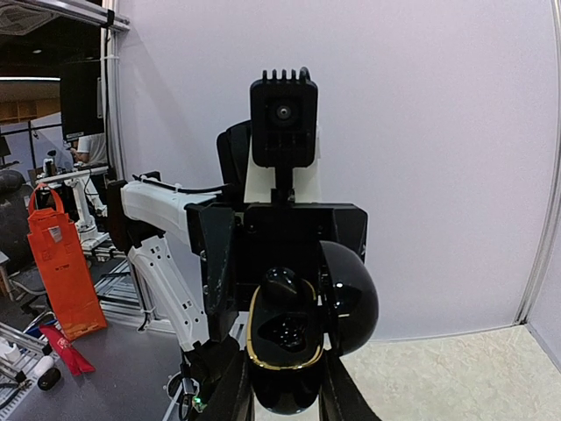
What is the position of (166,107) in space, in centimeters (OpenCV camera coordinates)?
(-23.7, -21.0, 56.3)

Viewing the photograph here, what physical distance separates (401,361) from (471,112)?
53.7 centimetres

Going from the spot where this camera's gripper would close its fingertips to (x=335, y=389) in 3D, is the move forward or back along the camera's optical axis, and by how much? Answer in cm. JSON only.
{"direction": "back", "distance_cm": 2.6}

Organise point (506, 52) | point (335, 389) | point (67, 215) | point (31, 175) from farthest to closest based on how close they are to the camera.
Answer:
point (31, 175) > point (67, 215) > point (506, 52) > point (335, 389)

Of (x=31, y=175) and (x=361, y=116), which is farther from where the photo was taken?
(x=31, y=175)

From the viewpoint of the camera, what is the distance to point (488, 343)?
54.3 cm

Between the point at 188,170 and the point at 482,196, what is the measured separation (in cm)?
63.0

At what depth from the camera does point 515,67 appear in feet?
1.478

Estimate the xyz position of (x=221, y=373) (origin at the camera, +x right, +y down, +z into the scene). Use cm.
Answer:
(-9.7, 26.2, 42.4)

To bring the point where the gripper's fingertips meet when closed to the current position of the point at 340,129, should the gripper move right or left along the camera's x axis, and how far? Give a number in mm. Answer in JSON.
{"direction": "right", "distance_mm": 109}

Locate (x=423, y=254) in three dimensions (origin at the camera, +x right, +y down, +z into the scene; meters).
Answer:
(0.311, 0.099, 0.600)

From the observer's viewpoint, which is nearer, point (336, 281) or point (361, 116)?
point (336, 281)

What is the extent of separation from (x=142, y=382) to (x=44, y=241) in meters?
0.376

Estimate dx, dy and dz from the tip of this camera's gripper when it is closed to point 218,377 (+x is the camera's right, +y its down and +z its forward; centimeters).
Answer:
(-10.2, 21.6, 32.6)

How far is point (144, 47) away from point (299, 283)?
2.090ft

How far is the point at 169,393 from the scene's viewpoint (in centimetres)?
48.2

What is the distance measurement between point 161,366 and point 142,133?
1.663ft

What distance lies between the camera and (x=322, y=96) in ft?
1.731

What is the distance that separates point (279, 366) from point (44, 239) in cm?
69.3

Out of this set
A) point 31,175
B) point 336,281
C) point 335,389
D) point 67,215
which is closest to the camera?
point 335,389

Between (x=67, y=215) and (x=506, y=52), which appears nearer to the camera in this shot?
(x=506, y=52)

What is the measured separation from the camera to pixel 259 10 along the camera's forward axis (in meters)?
0.485

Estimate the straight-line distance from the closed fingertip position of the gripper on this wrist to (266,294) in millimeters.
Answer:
26

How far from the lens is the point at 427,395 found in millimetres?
450

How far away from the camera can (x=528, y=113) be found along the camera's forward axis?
47.5 cm

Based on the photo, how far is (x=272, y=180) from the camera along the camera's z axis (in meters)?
0.188

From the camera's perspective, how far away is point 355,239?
151 mm
